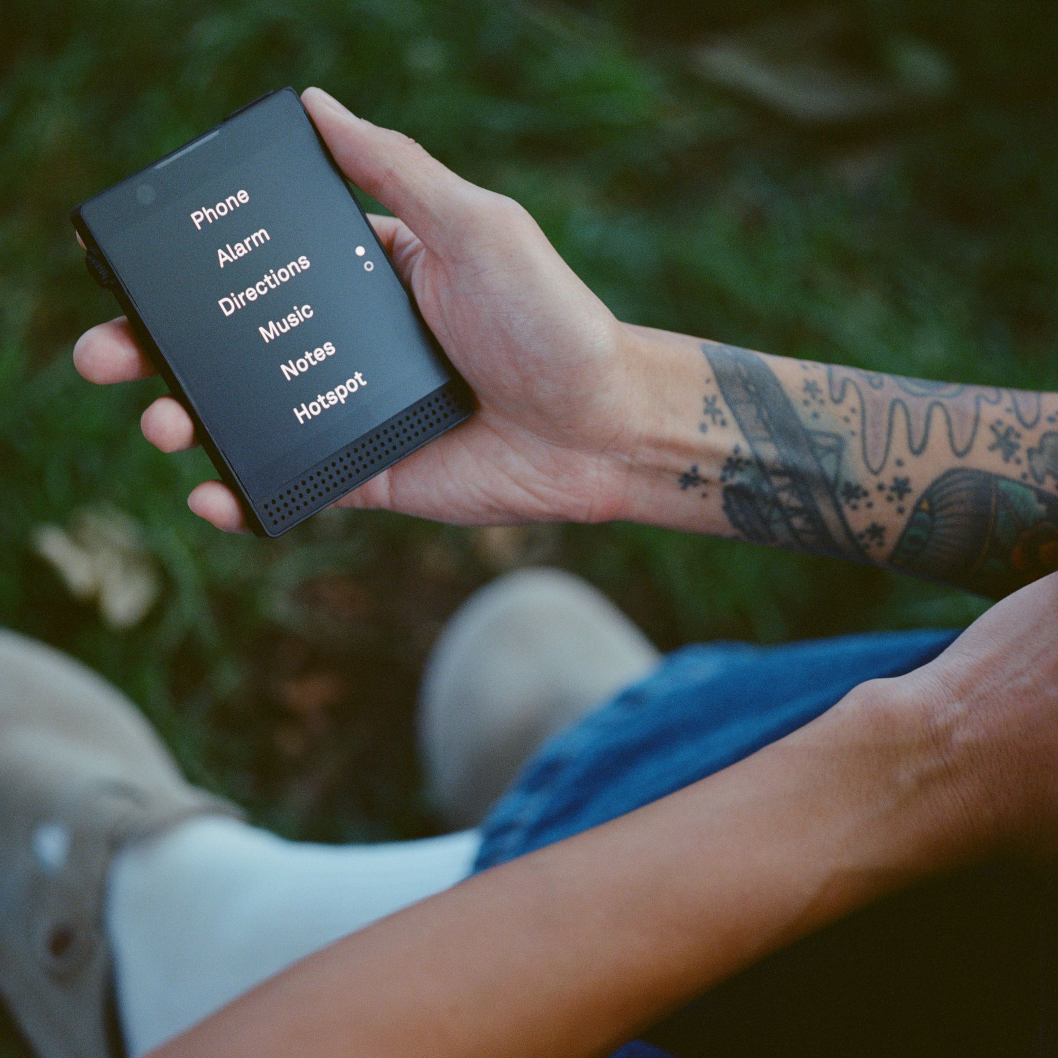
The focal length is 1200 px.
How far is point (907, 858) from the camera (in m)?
0.269
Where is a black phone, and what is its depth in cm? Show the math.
Position in the image: (271, 313)
Endpoints: (179, 148), (366, 478)
Size in the image = √((366 − 179)² + (478 − 148)²) = 379 px
True size ≈ 10.5 cm
Distance from the camera = focal length × true size ÷ size in the image = 1200 × 10.5 ÷ 379 = 33.2 cm
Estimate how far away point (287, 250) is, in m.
0.334
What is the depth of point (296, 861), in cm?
36.4
